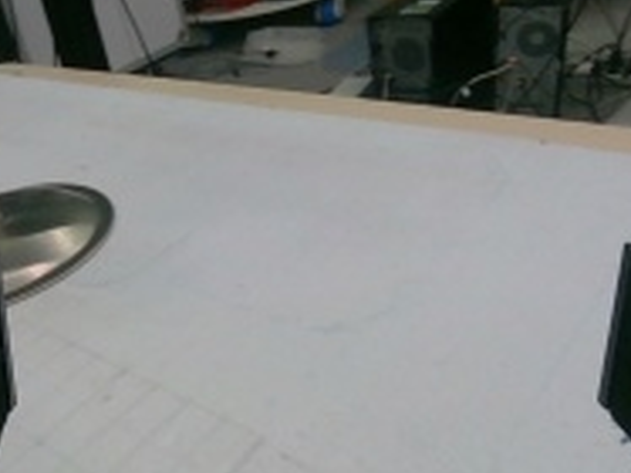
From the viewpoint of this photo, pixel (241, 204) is 42.4 cm away.
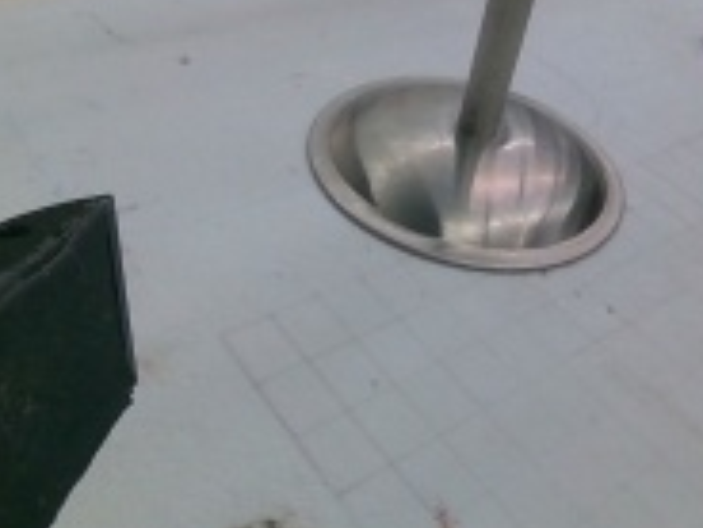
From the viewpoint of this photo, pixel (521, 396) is 28.8 cm away.
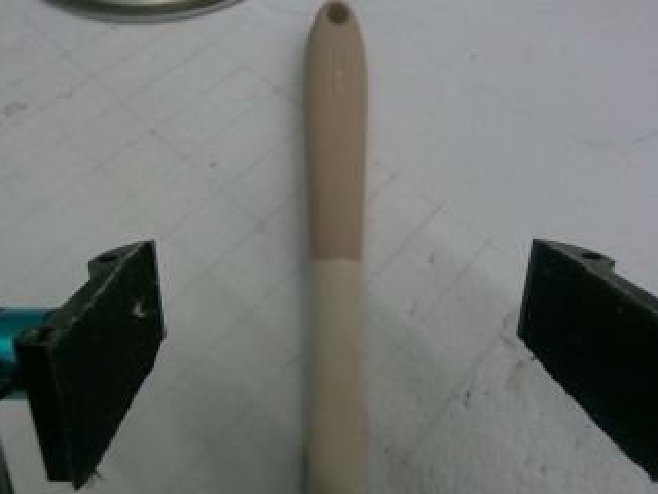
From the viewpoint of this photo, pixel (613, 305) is 7.5 cm away.
